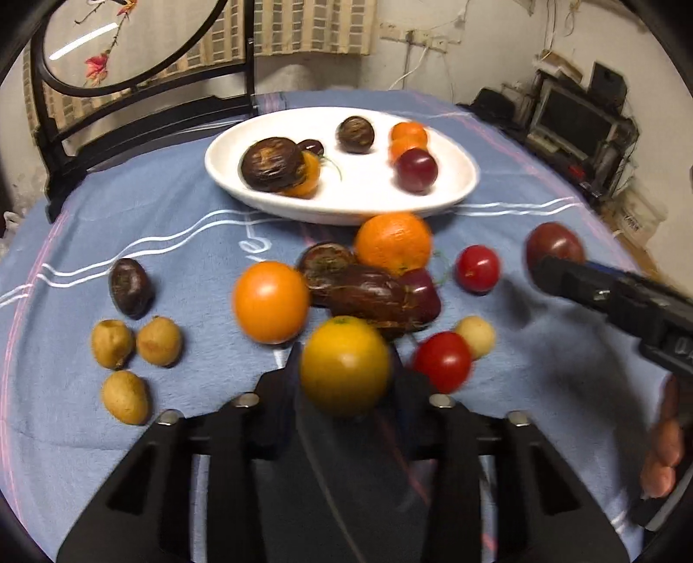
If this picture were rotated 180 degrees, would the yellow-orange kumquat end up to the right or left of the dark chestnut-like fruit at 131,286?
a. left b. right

a. left

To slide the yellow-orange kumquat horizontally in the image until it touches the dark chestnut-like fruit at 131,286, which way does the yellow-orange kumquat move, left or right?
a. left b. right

a. left

